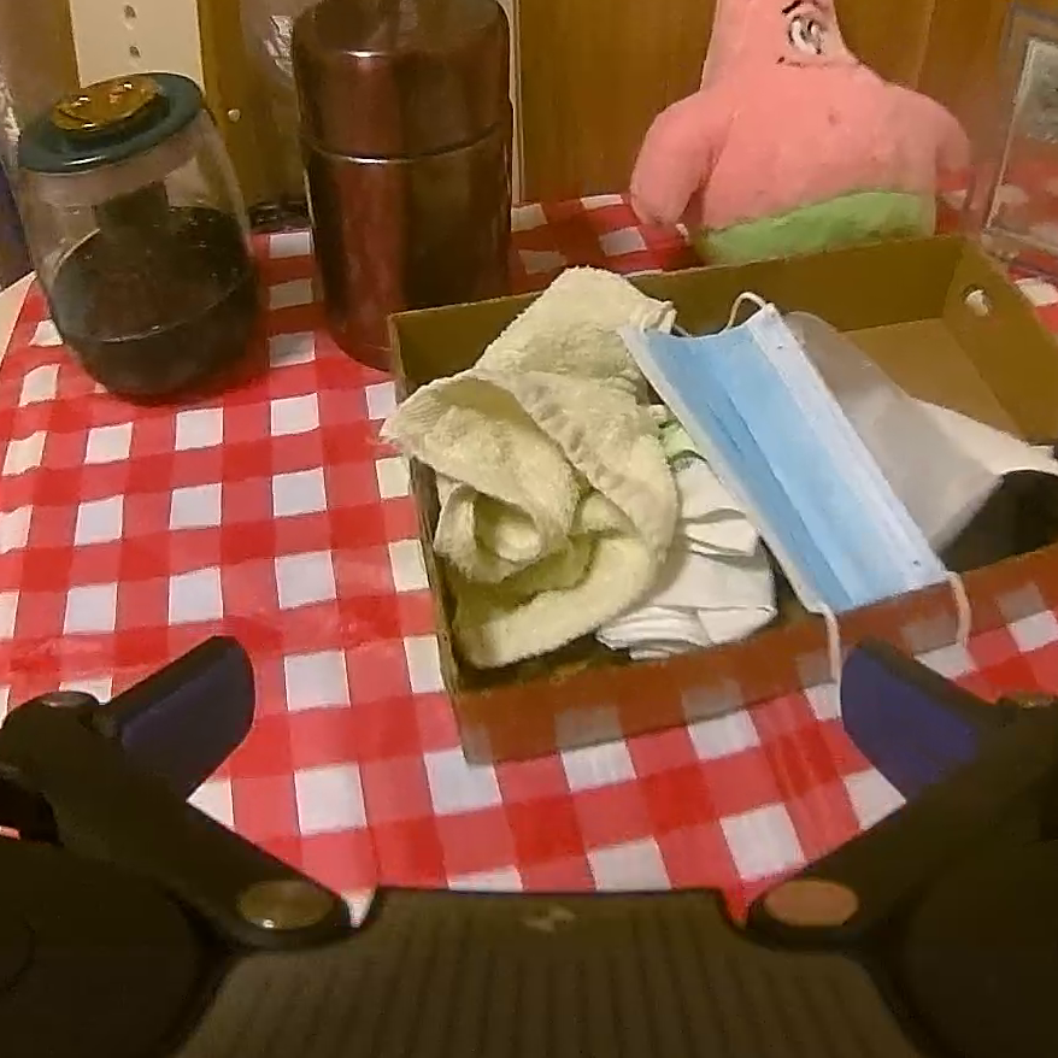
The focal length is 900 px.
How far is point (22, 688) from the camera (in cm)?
34.8
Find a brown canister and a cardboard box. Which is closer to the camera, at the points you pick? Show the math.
Brown canister: at (401, 70), depth ≈ 38.1 cm
Cardboard box: at (930, 309), depth ≈ 51.2 cm
Depths: 38.1 < 51.2
Closer: brown canister
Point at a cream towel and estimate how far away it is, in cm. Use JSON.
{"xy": [542, 445], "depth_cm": 34.9}
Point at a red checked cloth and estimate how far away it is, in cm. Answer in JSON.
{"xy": [121, 532], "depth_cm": 41.3}
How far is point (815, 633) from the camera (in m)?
0.313
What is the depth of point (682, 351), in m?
0.428
